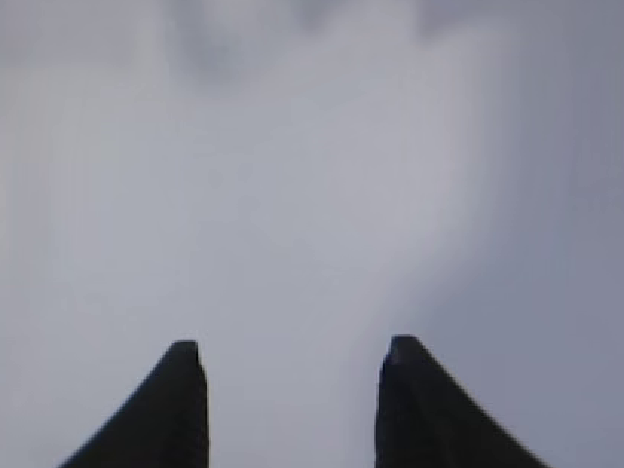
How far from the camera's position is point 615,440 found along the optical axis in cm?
26.6

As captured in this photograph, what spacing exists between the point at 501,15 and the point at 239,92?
0.275 feet

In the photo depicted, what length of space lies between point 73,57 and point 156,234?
67 mm

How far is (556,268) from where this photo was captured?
0.797 feet

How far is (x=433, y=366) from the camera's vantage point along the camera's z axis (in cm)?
10.7

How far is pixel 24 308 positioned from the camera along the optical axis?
0.285 metres

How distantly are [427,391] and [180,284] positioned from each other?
182mm

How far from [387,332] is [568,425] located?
7.3 cm

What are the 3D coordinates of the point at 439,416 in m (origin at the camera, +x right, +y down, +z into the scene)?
(0.016, 0.023, 0.092)

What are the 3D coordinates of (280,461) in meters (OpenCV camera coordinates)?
(-0.013, 0.090, 0.295)

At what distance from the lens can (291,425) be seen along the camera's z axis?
0.940 ft

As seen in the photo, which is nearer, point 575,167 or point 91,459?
point 91,459

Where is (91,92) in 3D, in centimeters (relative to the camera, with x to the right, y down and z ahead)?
(-7.5, -4.8, 24.4)

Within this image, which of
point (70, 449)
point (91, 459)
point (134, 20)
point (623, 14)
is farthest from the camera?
point (70, 449)

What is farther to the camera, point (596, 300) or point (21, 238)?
point (21, 238)

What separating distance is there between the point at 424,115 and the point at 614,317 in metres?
0.093

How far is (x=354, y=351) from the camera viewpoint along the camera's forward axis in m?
0.269

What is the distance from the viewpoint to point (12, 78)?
0.246 meters

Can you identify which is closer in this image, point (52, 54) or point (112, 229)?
point (52, 54)

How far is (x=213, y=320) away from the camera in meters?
0.273

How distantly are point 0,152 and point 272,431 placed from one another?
0.147 m

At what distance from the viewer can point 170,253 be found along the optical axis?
0.264 m

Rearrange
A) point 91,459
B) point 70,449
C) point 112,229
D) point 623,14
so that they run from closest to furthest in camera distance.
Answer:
point 91,459
point 623,14
point 112,229
point 70,449
